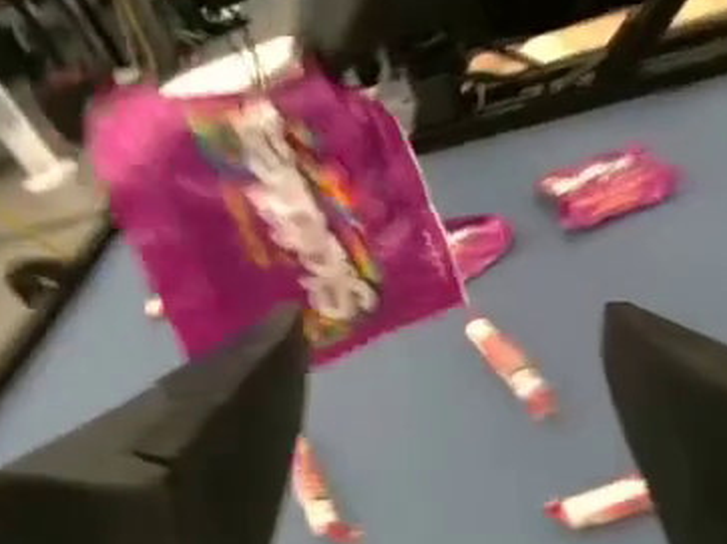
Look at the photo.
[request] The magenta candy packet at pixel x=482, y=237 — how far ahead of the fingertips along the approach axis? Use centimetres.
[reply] About 31.7 centimetres.
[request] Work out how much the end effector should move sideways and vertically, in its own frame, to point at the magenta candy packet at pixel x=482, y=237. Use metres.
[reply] Right: 0.042 metres / down: 0.103 metres.
